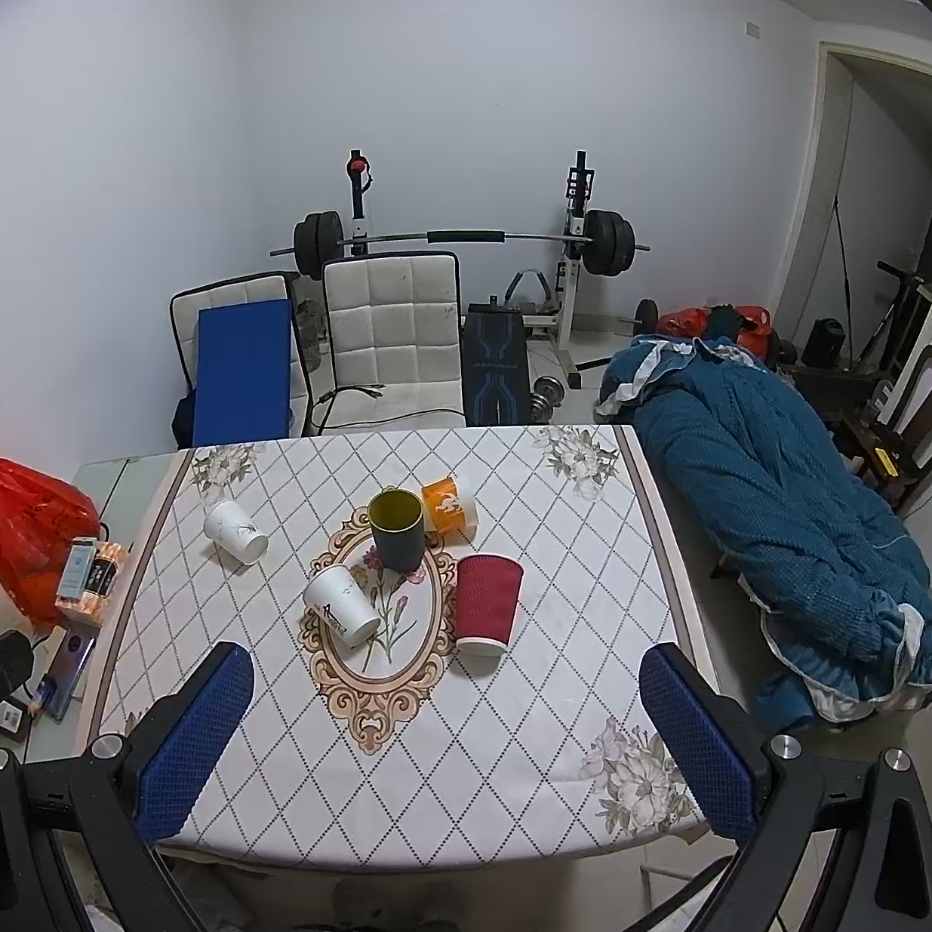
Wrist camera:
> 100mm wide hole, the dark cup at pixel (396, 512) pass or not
Yes.
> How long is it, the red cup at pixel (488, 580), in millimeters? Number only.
121
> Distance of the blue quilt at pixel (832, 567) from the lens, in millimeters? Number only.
912
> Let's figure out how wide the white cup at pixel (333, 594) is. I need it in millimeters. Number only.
61
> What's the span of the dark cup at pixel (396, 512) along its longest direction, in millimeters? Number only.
117
